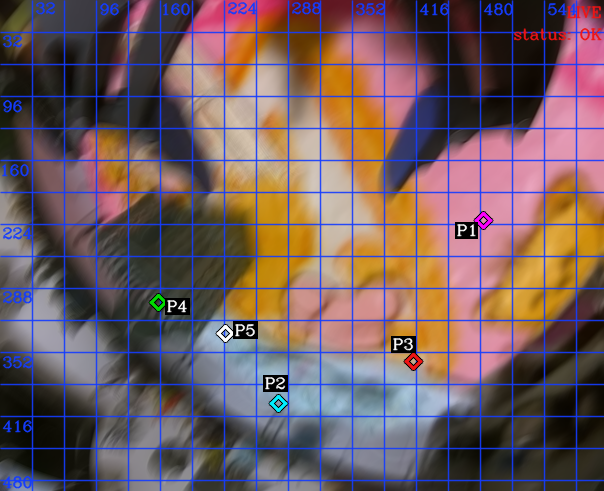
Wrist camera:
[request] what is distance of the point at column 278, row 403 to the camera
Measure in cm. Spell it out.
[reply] one hundred nineteen centimetres
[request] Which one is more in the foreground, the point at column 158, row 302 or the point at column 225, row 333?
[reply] the point at column 158, row 302
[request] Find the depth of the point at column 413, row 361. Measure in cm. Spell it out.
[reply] twenty-seven centimetres
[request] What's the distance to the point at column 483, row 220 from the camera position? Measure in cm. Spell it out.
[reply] fourteen centimetres
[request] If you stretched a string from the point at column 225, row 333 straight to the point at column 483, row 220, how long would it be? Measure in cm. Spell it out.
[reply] forty-two centimetres
